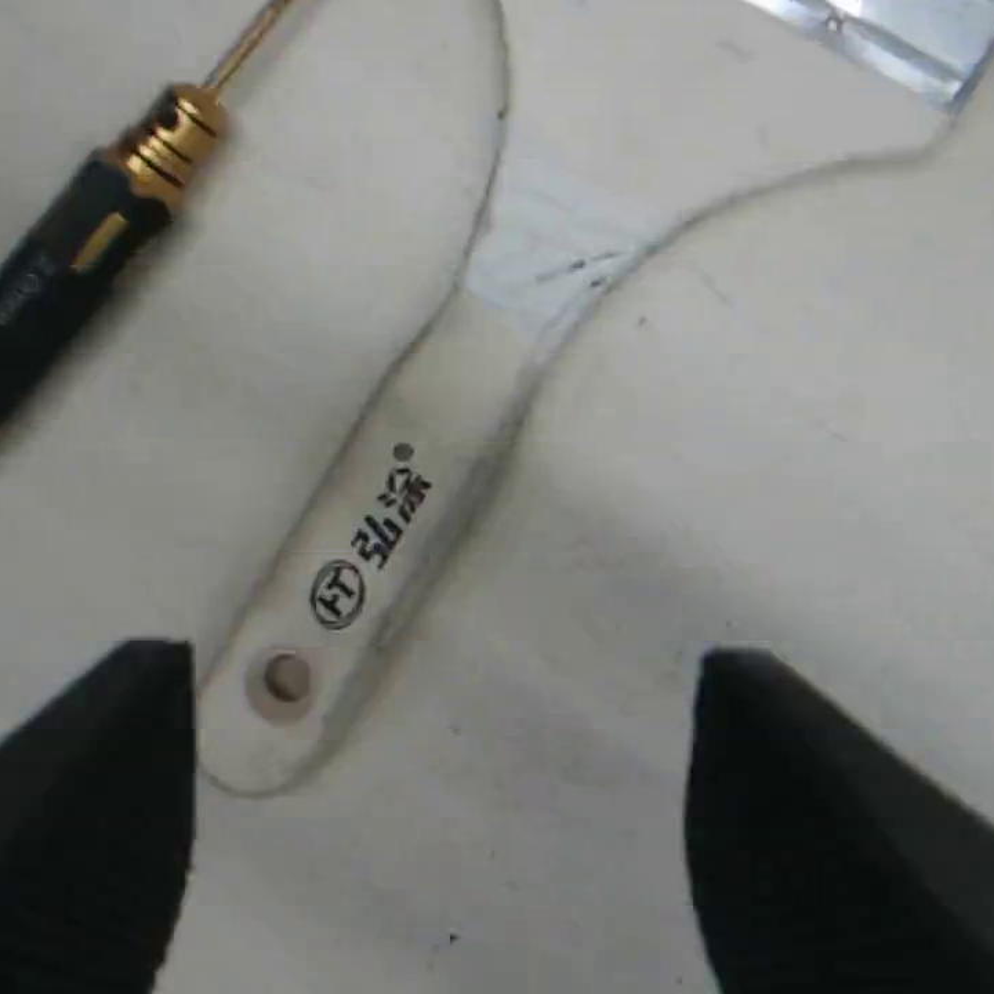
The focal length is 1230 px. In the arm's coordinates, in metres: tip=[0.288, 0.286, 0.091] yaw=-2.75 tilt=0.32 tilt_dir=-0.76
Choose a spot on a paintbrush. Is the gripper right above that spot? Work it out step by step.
Paintbrush: at (376, 539)
Spot straight below the gripper: (509, 565)
Gap right in the image ≈ -0.023 m
Gap up in the image ≈ 0.004 m
Image right, in the arm's axes = (cos(yaw), sin(yaw)) = (cos(-2.75), sin(-2.75)) = (-0.924, -0.382)
Image up, in the arm's axes = (-sin(yaw), cos(yaw)) = (0.382, -0.924)
Move = gap right × image right + gap up × image up = -0.023 × (-0.924, -0.382) + 0.004 × (0.382, -0.924) = (0.023, 0.005) m
Goal = tip + move = (0.288, 0.286) + (0.023, 0.005) = (0.311, 0.291) m
Length of the move = √(0.023² + 0.005²) = 0.024 m
Lined up (within 0.02 m)? 0.024 ≥ 0.02, so no
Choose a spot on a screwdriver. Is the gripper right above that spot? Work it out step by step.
Screwdriver: at (17, 304)
Spot straight below the gripper: (509, 565)
Gap right in the image ≈ -0.090 m
Gap up in the image ≈ 0.045 m
Image right, in the arm's axes = (cos(yaw), sin(yaw)) = (cos(-2.75), sin(-2.75)) = (-0.924, -0.382)
Image up, in the arm's axes = (-sin(yaw), cos(yaw)) = (0.382, -0.924)
Move = gap right × image right + gap up × image up = -0.090 × (-0.924, -0.382) + 0.045 × (0.382, -0.924) = (0.100, -0.007) m
Goal = tip + move = (0.288, 0.286) + (0.100, -0.007) = (0.388, 0.279) m
Length of the move = √(0.100² + (-0.007)²) = 0.100 m
Lined up (within 0.02 m)? 0.100 ≥ 0.02, so no
